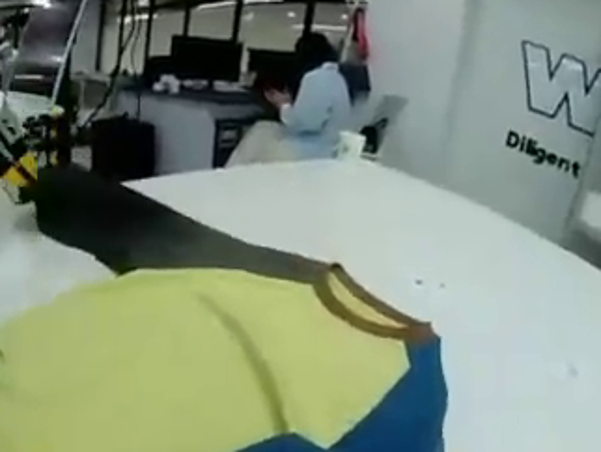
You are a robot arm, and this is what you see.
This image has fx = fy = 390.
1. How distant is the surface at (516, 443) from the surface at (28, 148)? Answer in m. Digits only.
0.586
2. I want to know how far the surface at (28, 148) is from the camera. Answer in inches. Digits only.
15.2
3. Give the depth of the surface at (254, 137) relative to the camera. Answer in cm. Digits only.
225.7
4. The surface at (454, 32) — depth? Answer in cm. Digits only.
214.8
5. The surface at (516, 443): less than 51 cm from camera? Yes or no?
yes
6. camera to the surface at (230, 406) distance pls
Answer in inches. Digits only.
9.6
